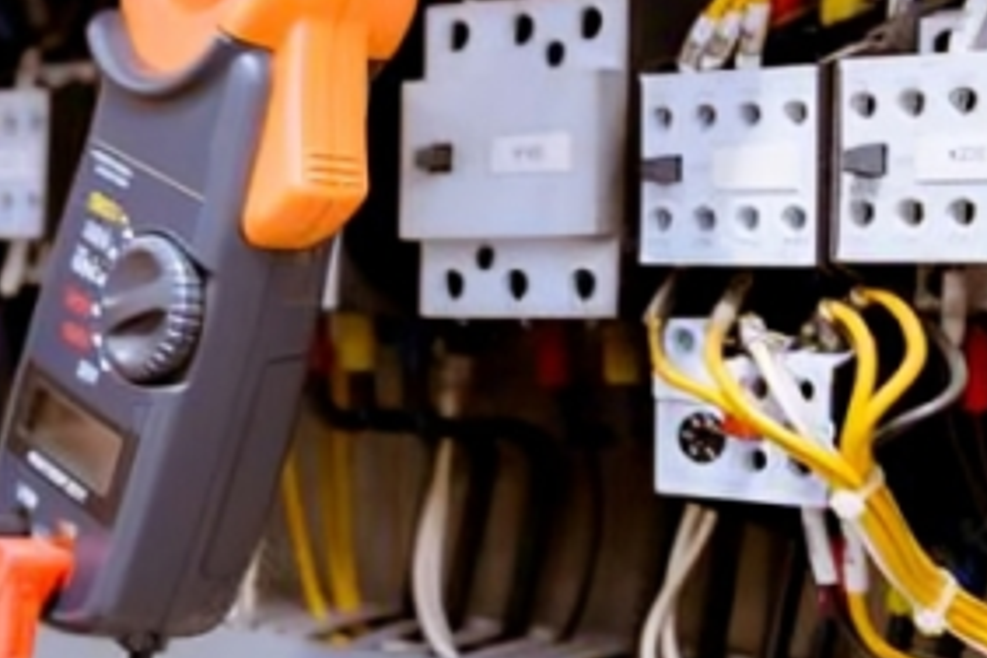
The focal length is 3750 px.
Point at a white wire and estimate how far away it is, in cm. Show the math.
Position in the image: (435, 554)
Opposite edges: (435, 652), (439, 442)
Size in pixels = sqrt((439 - 435)^2 + (652 - 442)^2) = 210 px
True size: about 5.7 cm
Depth = focal length * true size / size in pixels = 3750 * 5.7 / 210 = 101.8 cm
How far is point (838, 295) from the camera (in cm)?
90.7
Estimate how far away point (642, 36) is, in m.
0.933
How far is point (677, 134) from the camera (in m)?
0.919
